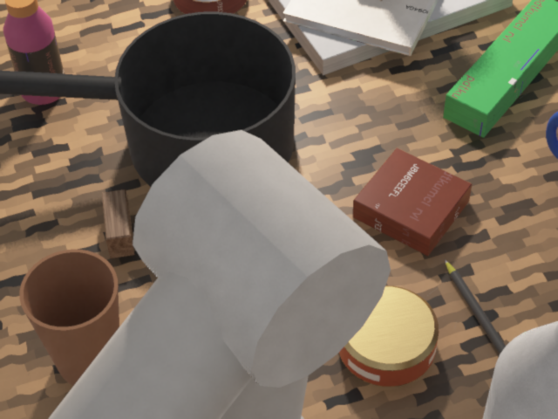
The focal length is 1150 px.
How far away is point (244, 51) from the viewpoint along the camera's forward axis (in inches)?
45.62

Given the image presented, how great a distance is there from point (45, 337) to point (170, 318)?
369mm

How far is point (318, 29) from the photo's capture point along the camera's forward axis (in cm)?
121.7

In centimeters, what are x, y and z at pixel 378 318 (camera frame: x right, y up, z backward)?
(8.5, -9.2, -97.6)

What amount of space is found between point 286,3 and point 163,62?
0.555ft

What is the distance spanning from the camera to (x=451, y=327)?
1.010 meters

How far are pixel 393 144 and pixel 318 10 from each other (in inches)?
7.00

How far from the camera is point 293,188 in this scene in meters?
0.575

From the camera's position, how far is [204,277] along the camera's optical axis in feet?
1.841

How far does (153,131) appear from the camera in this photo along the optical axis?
1.036 meters

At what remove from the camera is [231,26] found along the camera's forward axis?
1.139 m

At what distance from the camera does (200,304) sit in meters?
0.564

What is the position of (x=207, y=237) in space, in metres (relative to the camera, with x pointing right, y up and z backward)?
(-0.035, -0.014, -0.560)

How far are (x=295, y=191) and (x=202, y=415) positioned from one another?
0.121m

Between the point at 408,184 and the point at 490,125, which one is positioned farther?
the point at 490,125

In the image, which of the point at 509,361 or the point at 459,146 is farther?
the point at 459,146

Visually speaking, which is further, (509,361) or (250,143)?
(509,361)
